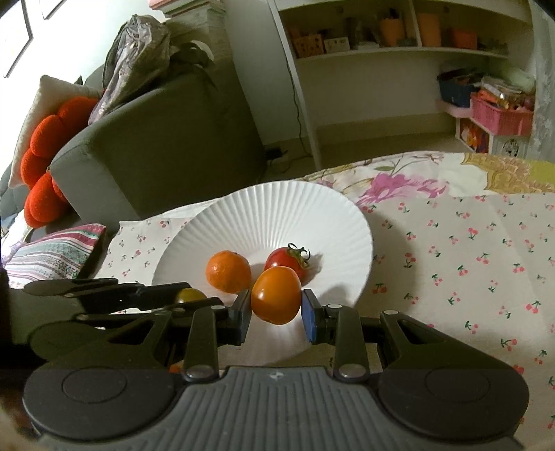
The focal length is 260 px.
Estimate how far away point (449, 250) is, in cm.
21.3
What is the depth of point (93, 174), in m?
0.344
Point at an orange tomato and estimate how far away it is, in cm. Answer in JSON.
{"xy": [276, 295], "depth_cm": 13.5}
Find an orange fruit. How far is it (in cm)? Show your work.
Pixel: (228, 270)
Edge pixels: (207, 265), (250, 279)
Span in the image = √((250 − 207)² + (279 − 265)²) = 45 px
Physical span ≈ 4.2 cm
Distance from the camera = focal length × physical span / span in the image = 260 × 4.2 / 45 = 24.3 cm
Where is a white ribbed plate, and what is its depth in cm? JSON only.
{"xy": [257, 220], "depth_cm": 29.0}
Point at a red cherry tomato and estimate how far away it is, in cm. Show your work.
Pixel: (291, 257)
Edge pixels: (270, 254), (308, 266)
Span in the image = √((308 − 270)² + (266 − 254)²) = 40 px
Physical span ≈ 3.5 cm
Distance from the camera = focal length × physical span / span in the image = 260 × 3.5 / 40 = 22.8 cm
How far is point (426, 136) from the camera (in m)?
1.010
